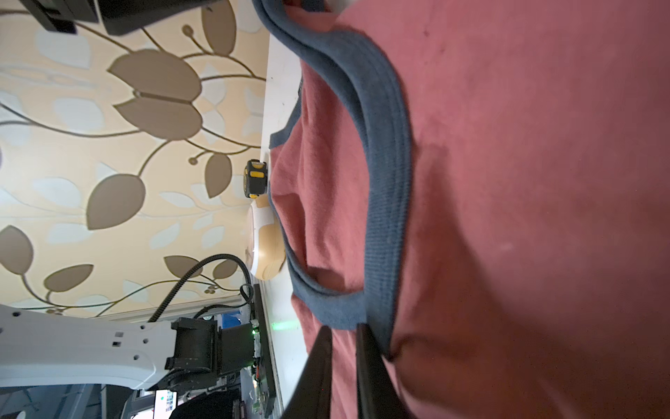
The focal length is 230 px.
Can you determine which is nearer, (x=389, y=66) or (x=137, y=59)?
(x=389, y=66)

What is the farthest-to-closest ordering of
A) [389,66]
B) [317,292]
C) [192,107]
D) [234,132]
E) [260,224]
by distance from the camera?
[234,132] → [192,107] → [260,224] → [317,292] → [389,66]

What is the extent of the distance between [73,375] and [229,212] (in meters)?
0.403

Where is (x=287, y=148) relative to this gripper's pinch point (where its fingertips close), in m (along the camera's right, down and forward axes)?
(-0.052, -0.102, 0.138)

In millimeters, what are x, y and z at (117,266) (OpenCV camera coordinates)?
(-556, 144, 581)

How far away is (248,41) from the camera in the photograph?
1.550 feet

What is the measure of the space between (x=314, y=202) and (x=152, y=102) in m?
0.499

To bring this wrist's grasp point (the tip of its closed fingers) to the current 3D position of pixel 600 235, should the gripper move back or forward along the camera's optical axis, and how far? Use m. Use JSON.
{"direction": "back", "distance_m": 0.050}

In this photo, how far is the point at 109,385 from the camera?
289 millimetres

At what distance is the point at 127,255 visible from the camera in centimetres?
57.8

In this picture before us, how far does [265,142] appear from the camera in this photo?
0.449 metres

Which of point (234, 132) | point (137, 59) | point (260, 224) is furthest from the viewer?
point (234, 132)

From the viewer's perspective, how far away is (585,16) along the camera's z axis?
44mm

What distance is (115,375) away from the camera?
0.280m

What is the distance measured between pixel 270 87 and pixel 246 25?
0.535ft

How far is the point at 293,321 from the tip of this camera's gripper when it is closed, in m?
0.196

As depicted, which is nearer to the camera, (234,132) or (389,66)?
(389,66)

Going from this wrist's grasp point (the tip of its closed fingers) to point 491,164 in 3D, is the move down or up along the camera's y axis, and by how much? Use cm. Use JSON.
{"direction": "up", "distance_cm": 5.9}

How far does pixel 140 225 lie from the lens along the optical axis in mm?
555

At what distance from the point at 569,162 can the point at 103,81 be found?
62.5 cm

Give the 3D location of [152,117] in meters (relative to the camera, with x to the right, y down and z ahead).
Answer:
(-0.378, -0.163, 0.466)

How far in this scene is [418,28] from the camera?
0.073m

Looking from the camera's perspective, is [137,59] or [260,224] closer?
[260,224]

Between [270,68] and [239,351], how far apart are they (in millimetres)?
444

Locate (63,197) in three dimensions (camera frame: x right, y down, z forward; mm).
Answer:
(-560, -14, 471)

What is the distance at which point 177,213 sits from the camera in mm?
574

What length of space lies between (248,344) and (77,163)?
46.6 centimetres
